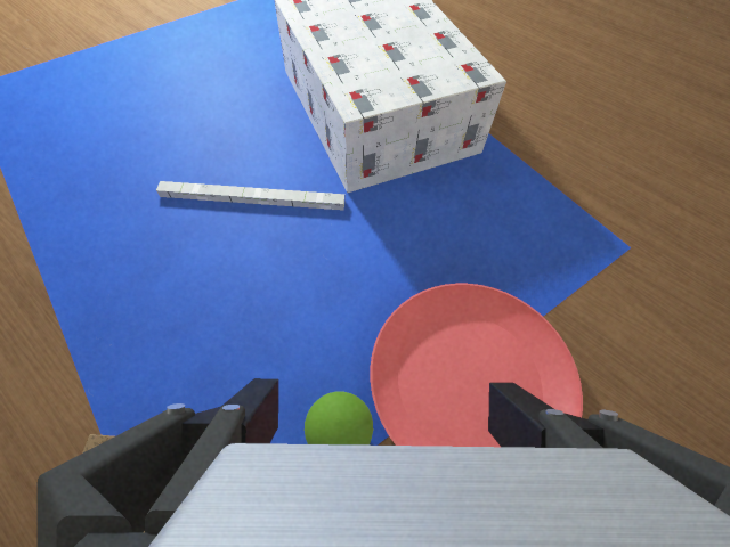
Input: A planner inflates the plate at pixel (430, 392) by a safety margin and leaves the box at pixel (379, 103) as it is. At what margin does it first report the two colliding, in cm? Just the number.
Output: 13
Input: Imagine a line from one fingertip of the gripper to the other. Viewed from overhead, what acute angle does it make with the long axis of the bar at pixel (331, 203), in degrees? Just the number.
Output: 4
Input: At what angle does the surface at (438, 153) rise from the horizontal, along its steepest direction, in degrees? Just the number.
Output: 90
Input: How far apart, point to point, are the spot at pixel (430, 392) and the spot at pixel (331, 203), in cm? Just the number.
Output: 18
